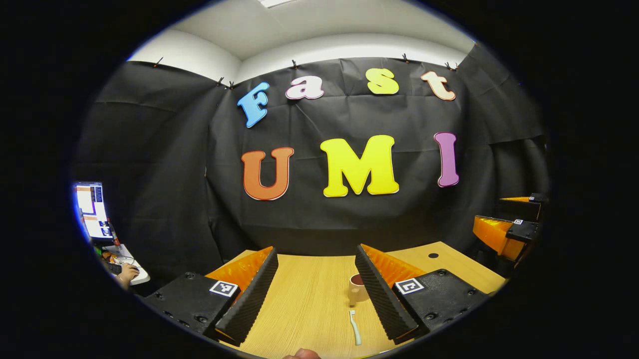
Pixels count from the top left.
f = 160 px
How far into the scene is pixel (321, 242), counting from the camera? Use mm. Reply in plain English.
788 mm from the camera.

How far into the scene is pixel (272, 238), counting from the camera? Use mm. Reply in plain English.
821 mm from the camera.

How far into the scene is pixel (376, 108), counting from the camera? Use mm. Reply in plain English.
768 mm from the camera.

How far into the scene is pixel (432, 201), counting from the camera? Use mm. Reply in plain English.
698 mm from the camera.

How far into the scene is pixel (303, 211), counting from the camera? Use mm. Reply in plain English.
799 mm from the camera.

How far into the scene is pixel (317, 220), counting from the camera? Use mm. Reply in plain English.
791 mm from the camera.

